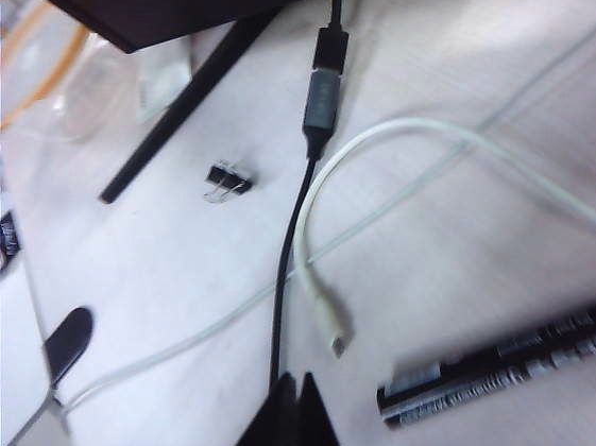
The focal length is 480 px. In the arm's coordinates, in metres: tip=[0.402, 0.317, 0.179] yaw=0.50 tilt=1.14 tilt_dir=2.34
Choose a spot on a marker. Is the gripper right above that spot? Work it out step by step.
Marker: at (525, 355)
Going straight down, the gripper lands at: (489, 431)
Offset right in the picture ≈ 0.021 m
Offset up in the picture ≈ 0.025 m
Picture right, in the arm's axes = (cos(yaw), sin(yaw)) = (cos(0.50), sin(0.50)) = (0.878, 0.479)
Picture up, in the arm's axes = (-sin(yaw), cos(yaw)) = (-0.479, 0.878)
Move = offset right × picture right + offset up × picture up = 0.021 × (0.878, 0.479) + 0.025 × (-0.479, 0.878) = (0.006, 0.032) m
Target = tip + move = (0.402, 0.317) + (0.006, 0.032) = (0.408, 0.349) m
Distance to move = √(0.006² + 0.032²) = 0.033 m
Lined up (within 0.02 m)? 0.033 ≥ 0.02, so no
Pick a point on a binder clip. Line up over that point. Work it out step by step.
Binder clip: at (230, 182)
Going straight down, the gripper lands at: (489, 431)
Offset right in the picture ≈ -0.145 m
Offset up in the picture ≈ 0.147 m
Picture right, in the arm's axes = (cos(yaw), sin(yaw)) = (cos(0.50), sin(0.50)) = (0.878, 0.479)
Picture up, in the arm's axes = (-sin(yaw), cos(yaw)) = (-0.479, 0.878)
Move = offset right × picture right + offset up × picture up = -0.145 × (0.878, 0.479) + 0.147 × (-0.479, 0.878) = (-0.198, 0.060) m
Target = tip + move = (0.402, 0.317) + (-0.198, 0.060) = (0.204, 0.377) m
Distance to move = √((-0.198)² + 0.060²) = 0.207 m
Lined up to begin with (within 0.02 m)? 0.207 ≥ 0.02, so no
